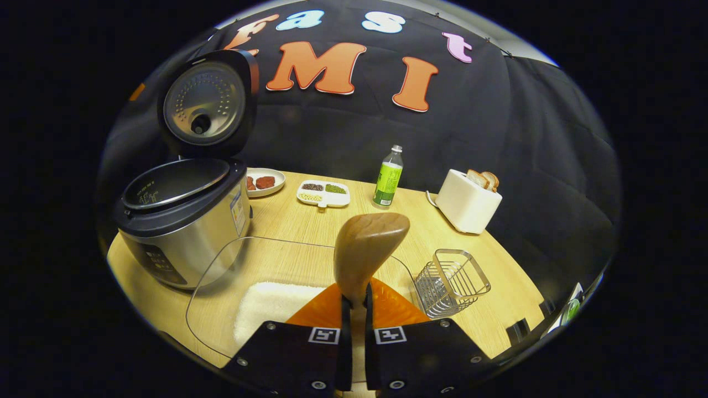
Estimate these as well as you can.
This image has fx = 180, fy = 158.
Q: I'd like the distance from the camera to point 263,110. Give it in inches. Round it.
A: I'd say 21 inches.
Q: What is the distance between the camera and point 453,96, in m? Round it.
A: About 0.53 metres from the camera.
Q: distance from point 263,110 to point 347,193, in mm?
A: That's roughly 522 millimetres.
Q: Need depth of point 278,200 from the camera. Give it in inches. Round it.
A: Estimated at 18 inches.
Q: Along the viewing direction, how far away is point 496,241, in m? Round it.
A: The depth is 0.42 metres.
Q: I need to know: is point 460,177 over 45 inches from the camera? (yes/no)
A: no
